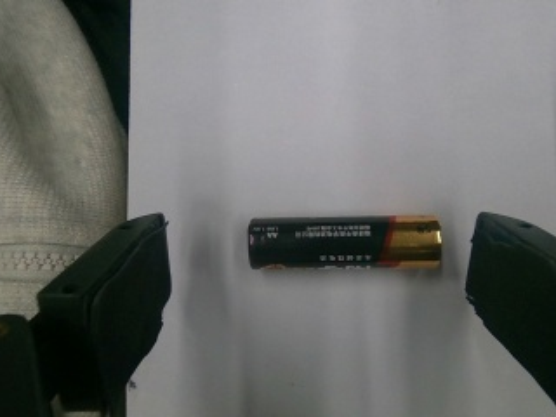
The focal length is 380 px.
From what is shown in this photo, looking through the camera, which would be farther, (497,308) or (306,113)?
(306,113)

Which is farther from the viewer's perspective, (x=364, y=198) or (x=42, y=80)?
(x=42, y=80)

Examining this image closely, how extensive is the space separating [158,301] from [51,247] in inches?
2.38

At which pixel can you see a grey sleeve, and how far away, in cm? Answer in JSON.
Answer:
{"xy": [13, 148], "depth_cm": 13.6}

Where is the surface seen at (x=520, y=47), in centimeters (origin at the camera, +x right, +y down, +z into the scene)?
(6.9, -4.6, 10.6)

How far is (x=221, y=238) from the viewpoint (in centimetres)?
11.1

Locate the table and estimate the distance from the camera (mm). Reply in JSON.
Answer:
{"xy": [351, 86], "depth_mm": 110}

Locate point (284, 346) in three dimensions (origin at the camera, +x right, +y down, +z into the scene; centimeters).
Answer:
(0.2, 4.0, 10.8)

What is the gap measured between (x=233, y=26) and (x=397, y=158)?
63 millimetres

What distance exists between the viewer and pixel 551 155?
0.341 ft

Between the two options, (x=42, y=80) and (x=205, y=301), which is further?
(x=42, y=80)

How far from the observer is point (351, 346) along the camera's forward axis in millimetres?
107

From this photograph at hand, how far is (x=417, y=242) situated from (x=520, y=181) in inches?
1.50

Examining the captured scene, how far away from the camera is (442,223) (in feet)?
0.347

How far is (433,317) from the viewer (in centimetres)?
10.5

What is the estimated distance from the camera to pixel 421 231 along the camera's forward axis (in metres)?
0.094

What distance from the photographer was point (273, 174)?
4.36 inches

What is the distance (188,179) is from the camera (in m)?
0.113

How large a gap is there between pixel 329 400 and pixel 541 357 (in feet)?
0.190
